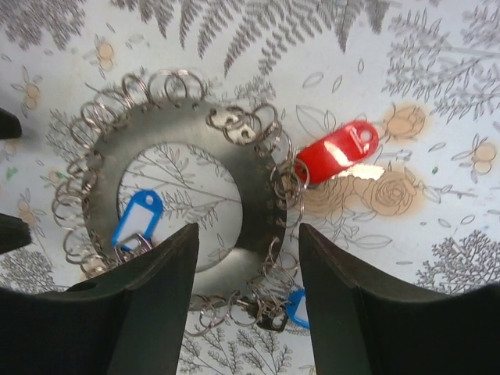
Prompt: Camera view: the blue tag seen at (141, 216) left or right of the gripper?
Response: Left

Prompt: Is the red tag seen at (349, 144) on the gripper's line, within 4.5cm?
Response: No

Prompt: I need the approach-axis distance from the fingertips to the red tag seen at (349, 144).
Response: 0.049m

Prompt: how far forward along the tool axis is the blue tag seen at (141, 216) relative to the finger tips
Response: 0.037m

